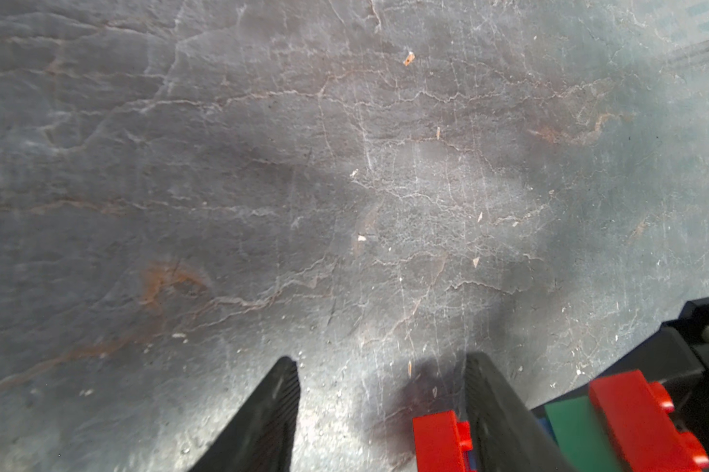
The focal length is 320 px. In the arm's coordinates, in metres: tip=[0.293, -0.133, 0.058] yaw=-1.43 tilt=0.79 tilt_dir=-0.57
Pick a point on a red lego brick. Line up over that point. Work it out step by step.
Red lego brick: at (663, 456)
Where the gripper would land: (316, 333)
Gap right in the picture ≈ 0.087 m
Gap up in the picture ≈ -0.029 m
Picture right, in the arm's axes = (cos(yaw), sin(yaw)) = (cos(-1.43), sin(-1.43)) = (0.140, -0.990)
Picture up, in the arm's axes = (-sin(yaw), cos(yaw)) = (0.990, 0.140)
Move = gap right · picture right + gap up · picture up = 0.087 · (0.140, -0.990) + (-0.029) · (0.990, 0.140) = (-0.017, -0.090) m
Goal = tip + move = (0.293, -0.133) + (-0.017, -0.090) = (0.276, -0.223) m
Length of the move = √((-0.017)² + (-0.090)²) = 0.092 m
Already lined up (within 0.02 m)? 0.092 ≥ 0.02, so no
